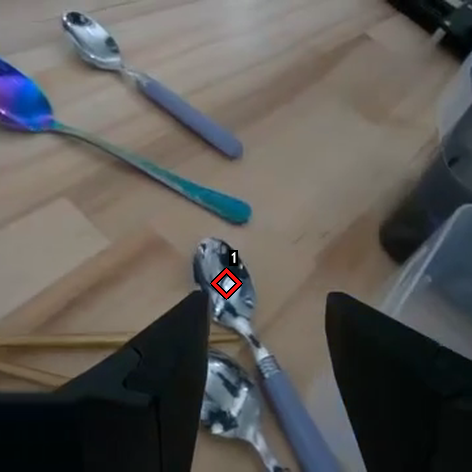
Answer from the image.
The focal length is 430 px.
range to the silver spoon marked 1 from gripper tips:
5 inches
